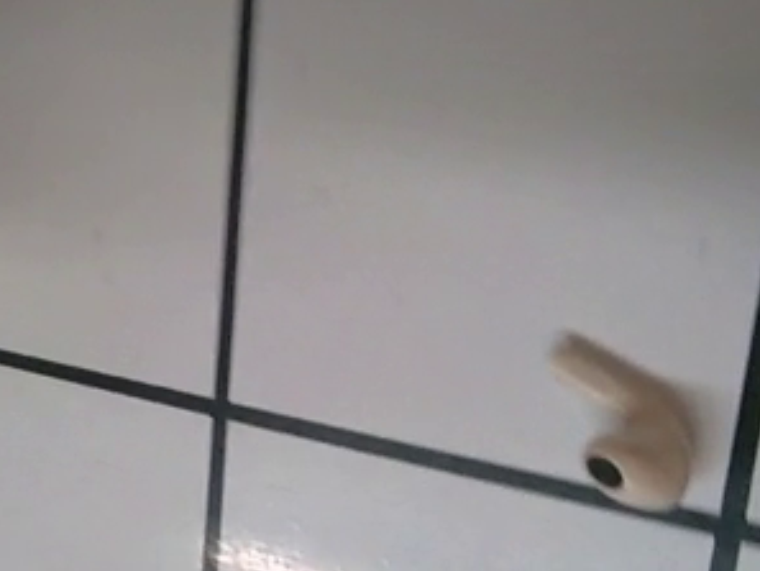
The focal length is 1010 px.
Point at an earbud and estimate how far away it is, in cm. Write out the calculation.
Location: (638, 462)
Edge pixels: (609, 352), (659, 511)
Size in the image = √((659 - 609)² + (511 - 352)²) = 167 px
True size ≈ 2.8 cm
Depth = focal length × true size / size in the image = 1010 × 2.8 / 167 = 16.9 cm
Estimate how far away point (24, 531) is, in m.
0.252
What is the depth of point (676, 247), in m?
0.163
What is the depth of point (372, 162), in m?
0.189
